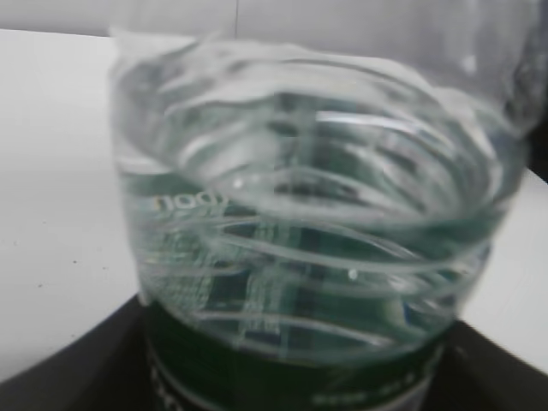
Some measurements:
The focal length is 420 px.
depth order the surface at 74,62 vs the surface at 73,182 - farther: The surface at 74,62
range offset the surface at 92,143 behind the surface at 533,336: 50mm
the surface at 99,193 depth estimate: 178mm
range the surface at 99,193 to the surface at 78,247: 34mm
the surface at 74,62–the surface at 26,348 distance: 224mm
